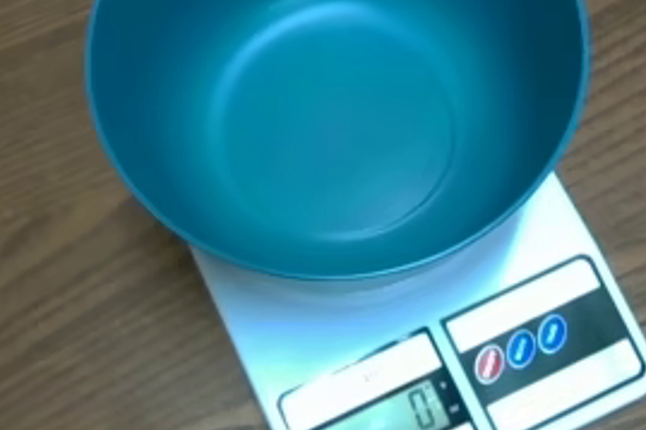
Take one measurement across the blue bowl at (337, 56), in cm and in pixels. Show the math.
Physical size ≈ 16.2 cm
Edges: (90, 88), (584, 88)
Size in the image = 584 - 90 = 494 px
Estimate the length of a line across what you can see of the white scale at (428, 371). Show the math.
Physical size ≈ 15.2 cm
Edges: (260, 402), (599, 248)
Size in the image = √((599 - 260)² + (402 - 248)²) = 372 px
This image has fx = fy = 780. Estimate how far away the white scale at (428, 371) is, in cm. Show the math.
Distance = focal length × physical size / size in the image = 780 × 15.2 / 372 = 31.9 cm
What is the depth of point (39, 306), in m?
0.346
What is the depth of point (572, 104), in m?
0.249
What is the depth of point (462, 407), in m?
0.312
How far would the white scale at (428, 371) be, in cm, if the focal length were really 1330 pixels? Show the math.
Distance = focal length × physical size / size in the image = 1330 × 15.2 / 372 = 54.3 cm
